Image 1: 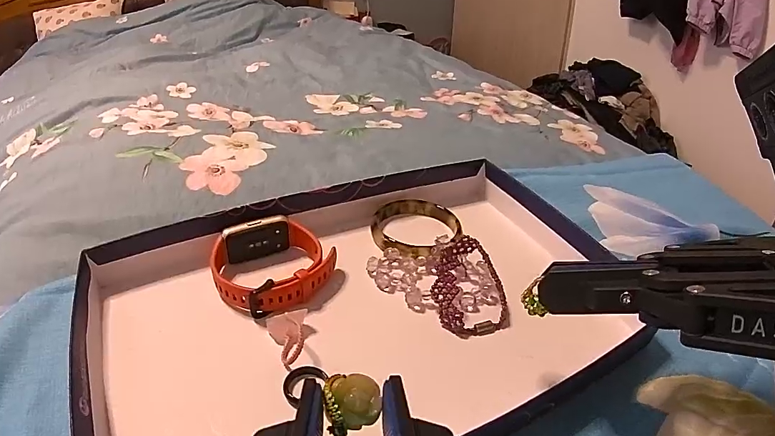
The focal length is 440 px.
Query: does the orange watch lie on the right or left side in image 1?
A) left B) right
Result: A) left
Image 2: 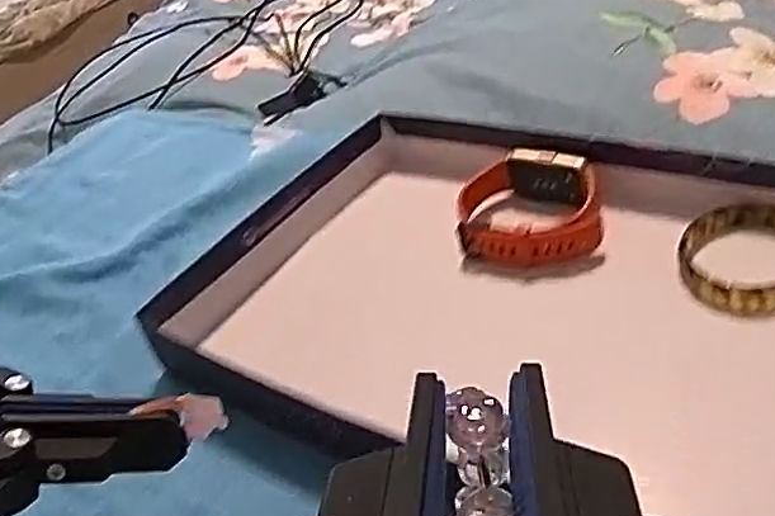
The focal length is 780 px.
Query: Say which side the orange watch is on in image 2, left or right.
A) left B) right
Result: B) right
